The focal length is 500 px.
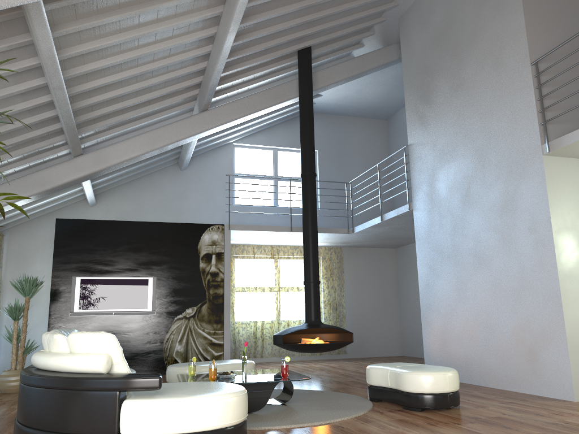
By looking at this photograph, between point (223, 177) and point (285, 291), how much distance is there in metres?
6.24

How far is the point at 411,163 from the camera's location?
7.89 metres

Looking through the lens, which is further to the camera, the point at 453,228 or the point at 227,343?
the point at 227,343

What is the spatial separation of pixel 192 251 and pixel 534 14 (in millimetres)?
6273

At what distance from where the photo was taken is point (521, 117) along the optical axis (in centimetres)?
566

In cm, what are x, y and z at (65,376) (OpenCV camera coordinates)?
(-144, 102, 321)

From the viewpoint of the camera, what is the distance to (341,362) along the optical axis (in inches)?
397

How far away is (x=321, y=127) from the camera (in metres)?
12.1

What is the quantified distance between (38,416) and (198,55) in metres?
4.61

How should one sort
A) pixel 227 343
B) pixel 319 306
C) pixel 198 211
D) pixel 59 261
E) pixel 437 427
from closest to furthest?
pixel 437 427
pixel 319 306
pixel 59 261
pixel 227 343
pixel 198 211

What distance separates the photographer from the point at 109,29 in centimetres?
504

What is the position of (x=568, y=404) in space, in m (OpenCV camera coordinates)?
(2.60, 1.76, 4.68)

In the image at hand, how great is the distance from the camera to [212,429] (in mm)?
3133

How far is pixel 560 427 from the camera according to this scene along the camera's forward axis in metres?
3.74

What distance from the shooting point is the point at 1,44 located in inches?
174

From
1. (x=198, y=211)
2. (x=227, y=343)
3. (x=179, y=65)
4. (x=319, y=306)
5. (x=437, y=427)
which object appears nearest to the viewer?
(x=437, y=427)

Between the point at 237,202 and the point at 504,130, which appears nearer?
the point at 504,130

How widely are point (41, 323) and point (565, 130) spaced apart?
9176 mm

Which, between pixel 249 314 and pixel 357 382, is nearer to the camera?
pixel 357 382

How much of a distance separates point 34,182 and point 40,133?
838 mm

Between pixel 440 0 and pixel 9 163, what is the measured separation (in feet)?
21.5

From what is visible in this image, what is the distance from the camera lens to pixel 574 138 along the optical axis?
16.3 ft

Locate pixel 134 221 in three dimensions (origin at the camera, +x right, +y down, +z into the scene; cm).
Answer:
(-270, 8, 875)
